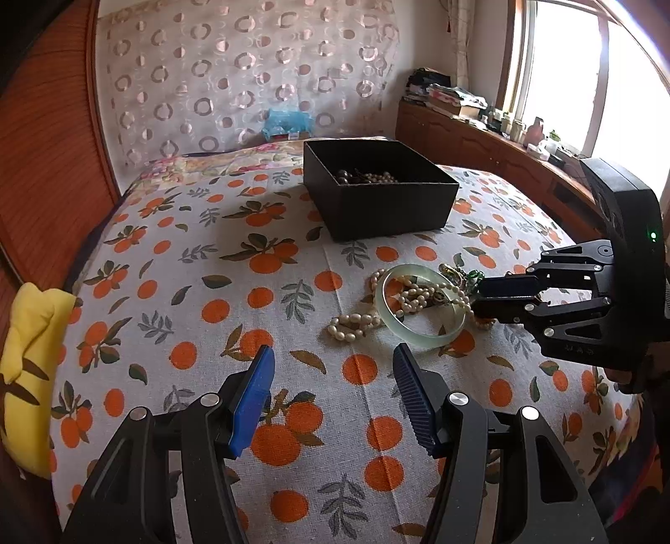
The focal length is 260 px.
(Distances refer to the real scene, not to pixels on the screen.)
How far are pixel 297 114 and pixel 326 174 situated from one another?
6.310 ft

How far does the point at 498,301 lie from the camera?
0.161 metres

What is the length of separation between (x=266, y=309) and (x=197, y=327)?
0.053 m

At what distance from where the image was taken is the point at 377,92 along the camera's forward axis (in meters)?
1.676

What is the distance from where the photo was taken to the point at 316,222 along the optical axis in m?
0.249

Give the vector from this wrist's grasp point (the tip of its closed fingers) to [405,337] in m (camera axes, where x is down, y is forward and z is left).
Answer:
(-0.001, 0.030, -0.046)

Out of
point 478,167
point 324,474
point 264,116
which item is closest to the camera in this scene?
point 324,474

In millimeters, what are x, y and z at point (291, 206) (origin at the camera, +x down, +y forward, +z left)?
(-85, 267, 47)

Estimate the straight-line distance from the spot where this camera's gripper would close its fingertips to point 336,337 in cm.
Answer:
3.3

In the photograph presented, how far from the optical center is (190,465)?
0.045 meters

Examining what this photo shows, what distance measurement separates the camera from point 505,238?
0.865ft

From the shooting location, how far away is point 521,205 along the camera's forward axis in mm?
344

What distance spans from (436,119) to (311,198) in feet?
6.034

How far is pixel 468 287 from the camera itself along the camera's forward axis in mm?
199

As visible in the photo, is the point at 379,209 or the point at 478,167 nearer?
the point at 379,209

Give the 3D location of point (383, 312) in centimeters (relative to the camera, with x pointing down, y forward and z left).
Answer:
(1.8, 16.6, -3.2)

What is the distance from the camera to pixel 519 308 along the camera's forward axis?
5.76 inches

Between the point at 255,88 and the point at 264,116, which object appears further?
the point at 264,116

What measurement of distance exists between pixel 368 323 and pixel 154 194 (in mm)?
347

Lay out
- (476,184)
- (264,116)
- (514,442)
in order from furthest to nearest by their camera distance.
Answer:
1. (264,116)
2. (476,184)
3. (514,442)

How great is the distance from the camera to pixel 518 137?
115.1cm

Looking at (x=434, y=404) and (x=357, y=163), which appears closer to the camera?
(x=434, y=404)

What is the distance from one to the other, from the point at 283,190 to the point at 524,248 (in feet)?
1.015

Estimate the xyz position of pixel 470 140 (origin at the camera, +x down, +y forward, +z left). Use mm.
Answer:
(-929, 1294, -876)

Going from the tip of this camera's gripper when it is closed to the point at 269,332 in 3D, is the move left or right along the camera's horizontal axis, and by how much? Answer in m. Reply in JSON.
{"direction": "left", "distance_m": 0.043}

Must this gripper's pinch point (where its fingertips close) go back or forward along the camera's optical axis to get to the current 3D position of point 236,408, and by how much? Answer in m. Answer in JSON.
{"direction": "back", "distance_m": 0.058}

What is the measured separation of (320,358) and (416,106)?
86.87 inches
